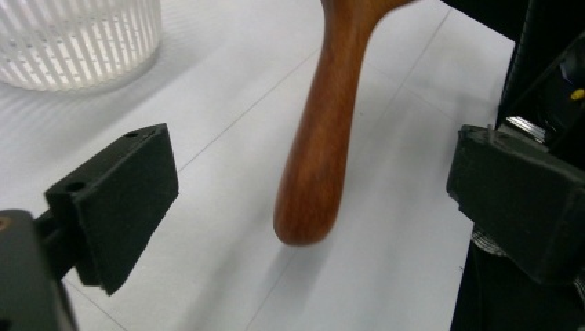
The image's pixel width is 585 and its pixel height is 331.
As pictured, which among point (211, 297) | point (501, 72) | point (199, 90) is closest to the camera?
point (211, 297)

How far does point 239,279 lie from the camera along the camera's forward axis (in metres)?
0.173

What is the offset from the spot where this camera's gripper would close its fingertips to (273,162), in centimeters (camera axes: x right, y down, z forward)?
(-1.9, 0.2, 11.4)

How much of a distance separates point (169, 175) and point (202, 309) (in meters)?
0.100

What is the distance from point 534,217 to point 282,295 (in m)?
0.139

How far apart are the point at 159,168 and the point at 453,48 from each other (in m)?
0.423

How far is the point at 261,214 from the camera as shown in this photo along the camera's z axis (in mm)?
198

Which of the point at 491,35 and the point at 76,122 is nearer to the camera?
the point at 76,122

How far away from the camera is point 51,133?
7.36 inches

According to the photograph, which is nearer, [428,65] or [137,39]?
[137,39]

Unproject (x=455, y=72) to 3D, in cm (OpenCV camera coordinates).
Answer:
(19.8, -11.3, 36.1)

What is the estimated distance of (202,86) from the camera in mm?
241

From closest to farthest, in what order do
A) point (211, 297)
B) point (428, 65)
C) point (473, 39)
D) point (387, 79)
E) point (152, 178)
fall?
point (152, 178) → point (211, 297) → point (387, 79) → point (428, 65) → point (473, 39)

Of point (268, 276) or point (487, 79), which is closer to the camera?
point (268, 276)

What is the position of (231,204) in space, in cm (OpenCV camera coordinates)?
(-4.0, 2.5, 19.5)

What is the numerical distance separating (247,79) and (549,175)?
9.00 inches

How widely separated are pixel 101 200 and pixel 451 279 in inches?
8.85

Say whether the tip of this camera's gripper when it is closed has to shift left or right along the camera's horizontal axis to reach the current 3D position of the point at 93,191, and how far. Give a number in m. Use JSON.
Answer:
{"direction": "left", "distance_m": 0.047}

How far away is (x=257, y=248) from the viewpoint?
185mm

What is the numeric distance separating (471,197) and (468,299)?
6.36 inches

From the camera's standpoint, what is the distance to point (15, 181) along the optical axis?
16.8cm

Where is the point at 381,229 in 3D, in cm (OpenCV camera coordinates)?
(6.4, 4.6, 21.7)

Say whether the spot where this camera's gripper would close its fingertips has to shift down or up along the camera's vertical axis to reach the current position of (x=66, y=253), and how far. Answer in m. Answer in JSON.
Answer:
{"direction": "down", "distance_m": 0.023}

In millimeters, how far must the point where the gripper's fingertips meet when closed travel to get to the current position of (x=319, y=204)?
35

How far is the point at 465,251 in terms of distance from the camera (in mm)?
227

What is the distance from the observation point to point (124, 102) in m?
0.213

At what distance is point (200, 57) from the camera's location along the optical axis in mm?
257
